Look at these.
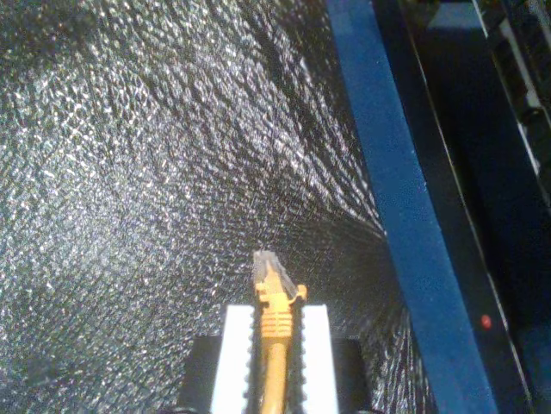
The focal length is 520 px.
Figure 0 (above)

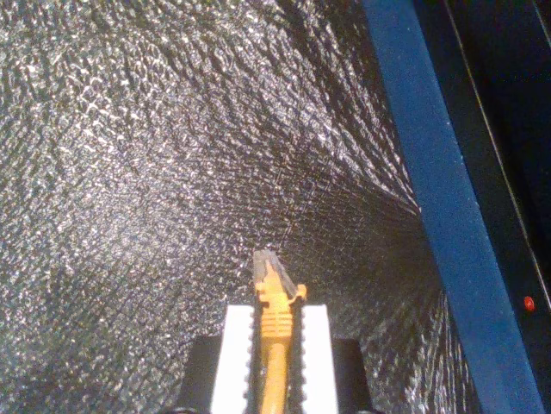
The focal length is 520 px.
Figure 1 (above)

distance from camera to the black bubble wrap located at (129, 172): 35.7 centimetres
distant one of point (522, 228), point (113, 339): Point (522, 228)
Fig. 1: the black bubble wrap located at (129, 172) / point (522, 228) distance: 30.5 centimetres
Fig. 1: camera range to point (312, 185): 38.7 centimetres
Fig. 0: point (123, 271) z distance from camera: 36.4 centimetres
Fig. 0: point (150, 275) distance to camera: 36.9 centimetres
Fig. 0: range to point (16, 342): 33.4 centimetres
